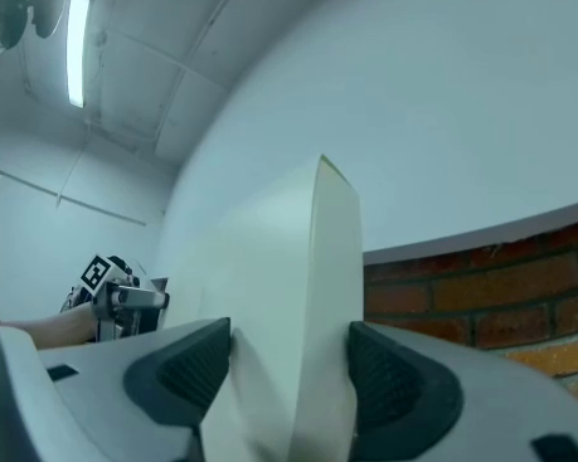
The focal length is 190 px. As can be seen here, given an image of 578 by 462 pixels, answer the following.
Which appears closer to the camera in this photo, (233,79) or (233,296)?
(233,296)

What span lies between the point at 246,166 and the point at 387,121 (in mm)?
433

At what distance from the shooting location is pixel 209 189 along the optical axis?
32.33 inches

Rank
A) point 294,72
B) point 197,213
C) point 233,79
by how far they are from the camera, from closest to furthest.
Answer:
point 294,72
point 197,213
point 233,79

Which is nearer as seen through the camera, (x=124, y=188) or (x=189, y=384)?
(x=189, y=384)

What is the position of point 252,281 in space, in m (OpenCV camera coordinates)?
(-0.020, 0.028, 0.102)

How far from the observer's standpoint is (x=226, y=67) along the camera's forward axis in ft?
4.295

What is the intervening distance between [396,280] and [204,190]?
890 millimetres

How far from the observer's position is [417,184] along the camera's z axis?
18.6 centimetres

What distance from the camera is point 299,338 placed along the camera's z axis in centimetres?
7.1

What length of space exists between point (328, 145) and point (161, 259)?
1679 mm

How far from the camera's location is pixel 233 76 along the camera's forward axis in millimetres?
1391

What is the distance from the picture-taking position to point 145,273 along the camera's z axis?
2061 millimetres

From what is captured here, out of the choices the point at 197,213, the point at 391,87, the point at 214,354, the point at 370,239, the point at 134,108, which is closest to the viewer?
the point at 214,354

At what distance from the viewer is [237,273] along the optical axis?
0.363ft

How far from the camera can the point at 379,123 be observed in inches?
9.60

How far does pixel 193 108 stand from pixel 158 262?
162.3cm

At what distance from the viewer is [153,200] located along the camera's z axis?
229.1 cm

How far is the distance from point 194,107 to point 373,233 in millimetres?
2224

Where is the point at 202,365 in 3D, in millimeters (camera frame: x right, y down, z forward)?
(-36, 56, 66)

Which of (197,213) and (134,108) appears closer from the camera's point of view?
(197,213)

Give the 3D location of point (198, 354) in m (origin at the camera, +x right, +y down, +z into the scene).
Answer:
(-0.036, 0.049, 0.064)

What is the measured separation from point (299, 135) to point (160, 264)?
5.263 ft
